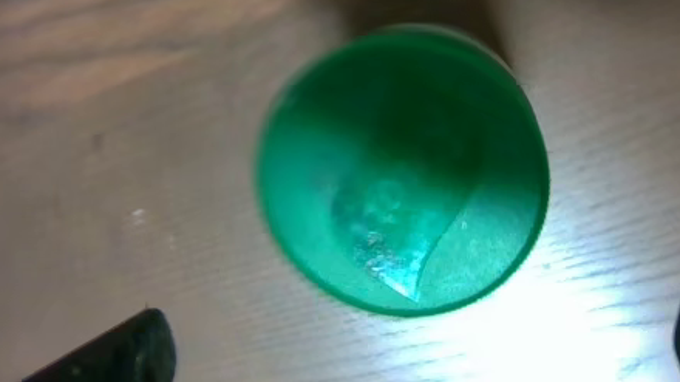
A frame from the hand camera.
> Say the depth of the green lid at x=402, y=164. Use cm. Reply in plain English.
In camera coordinates, the green lid at x=402, y=164 has a depth of 10.4 cm.
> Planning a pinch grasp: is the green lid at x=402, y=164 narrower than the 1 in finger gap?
no
